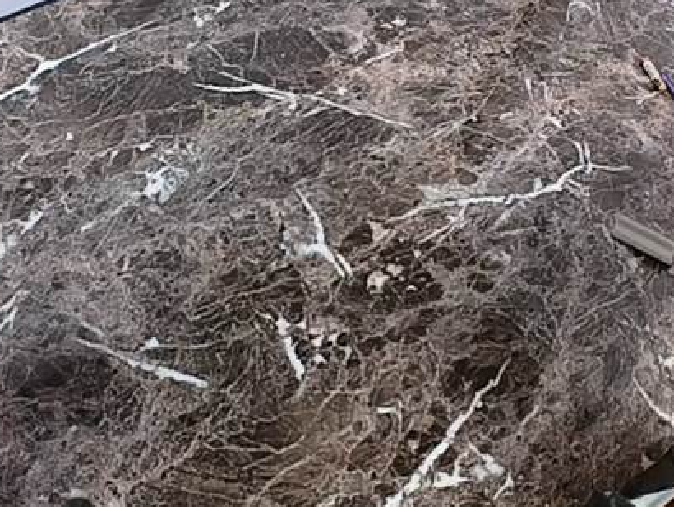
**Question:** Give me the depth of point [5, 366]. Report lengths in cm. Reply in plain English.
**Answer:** Point [5, 366] appears at a camera distance of 29.6cm.

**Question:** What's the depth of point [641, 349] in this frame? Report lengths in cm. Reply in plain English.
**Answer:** The camera sees point [641, 349] at a depth of 35.8cm.

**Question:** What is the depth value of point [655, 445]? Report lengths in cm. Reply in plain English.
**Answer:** Point [655, 445] is at a depth of 32.6cm.

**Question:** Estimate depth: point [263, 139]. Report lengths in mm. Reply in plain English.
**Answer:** From the lens, point [263, 139] is about 396mm away.

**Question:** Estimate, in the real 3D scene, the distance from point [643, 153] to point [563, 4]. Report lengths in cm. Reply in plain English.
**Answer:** Going straight from point [643, 153] to point [563, 4] covers 20.4cm.

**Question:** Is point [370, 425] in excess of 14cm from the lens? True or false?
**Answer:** True.

